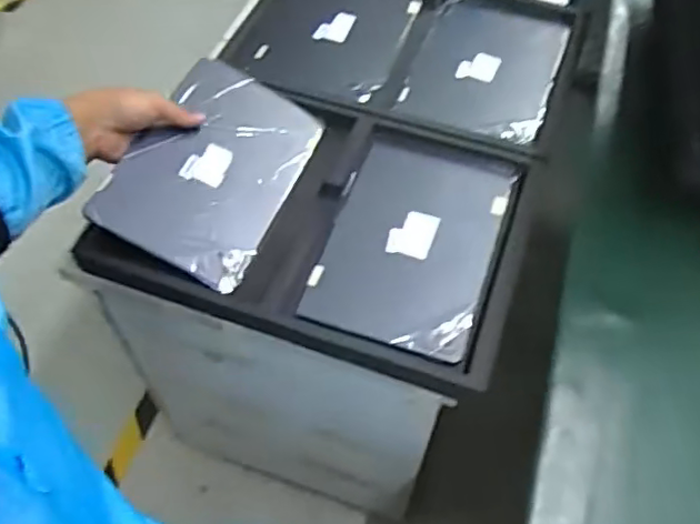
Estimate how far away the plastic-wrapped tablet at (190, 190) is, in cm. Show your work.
Edges: (254, 79), (156, 257)
Physical size ≈ 21.5 cm
Apparent size = √((254 - 156)² + (257 - 79)²) = 203 px
Focal length ≈ 650 px
Depth = focal length · physical size / apparent size = 650 · 21.5 / 203 = 68.8 cm
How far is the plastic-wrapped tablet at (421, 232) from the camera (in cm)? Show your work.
Edges: (435, 143), (375, 340)
Physical size ≈ 21.8 cm
Apparent size = √((435 - 375)² + (340 - 143)²) = 206 px
Depth = focal length · physical size / apparent size = 650 · 21.8 / 206 = 68.8 cm
